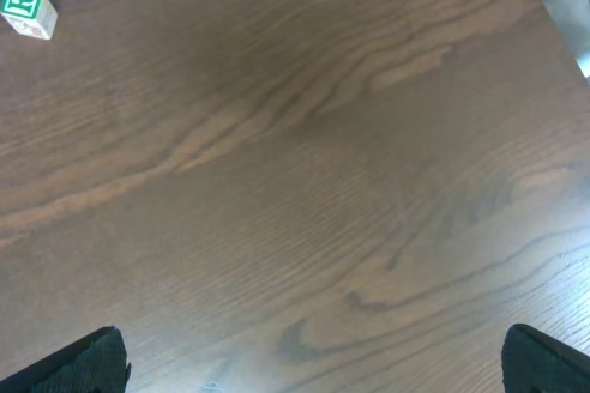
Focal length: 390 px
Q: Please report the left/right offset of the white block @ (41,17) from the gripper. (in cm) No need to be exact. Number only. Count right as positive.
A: -25
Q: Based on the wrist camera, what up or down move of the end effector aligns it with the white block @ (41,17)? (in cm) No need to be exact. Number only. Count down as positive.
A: -9
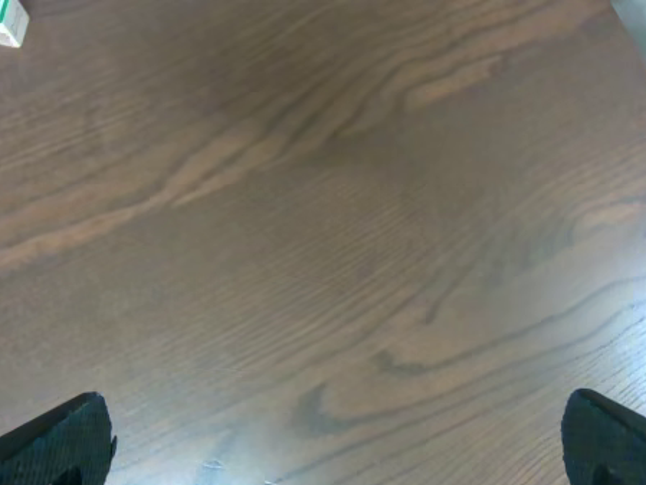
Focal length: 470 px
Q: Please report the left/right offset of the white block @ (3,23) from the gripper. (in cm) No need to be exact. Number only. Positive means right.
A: -25
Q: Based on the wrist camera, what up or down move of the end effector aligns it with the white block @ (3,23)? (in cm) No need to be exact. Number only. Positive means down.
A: -9
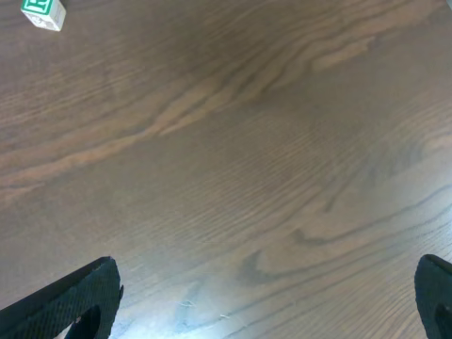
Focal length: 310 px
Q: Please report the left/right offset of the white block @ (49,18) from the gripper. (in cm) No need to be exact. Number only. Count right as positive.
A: -25
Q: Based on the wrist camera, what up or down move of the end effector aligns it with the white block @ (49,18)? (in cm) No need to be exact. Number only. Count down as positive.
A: -8
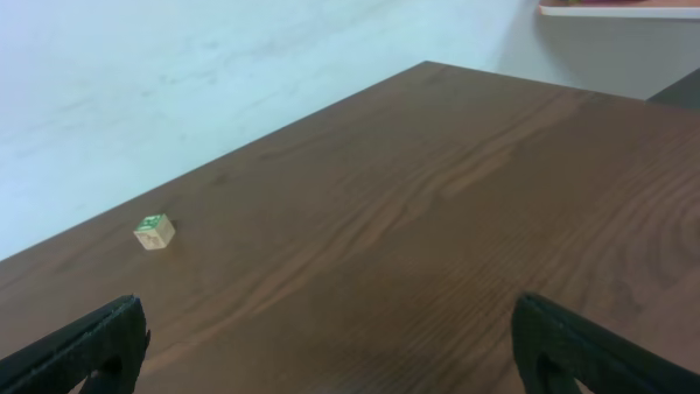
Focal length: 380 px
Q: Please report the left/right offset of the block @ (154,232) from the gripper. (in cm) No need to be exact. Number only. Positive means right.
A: -20
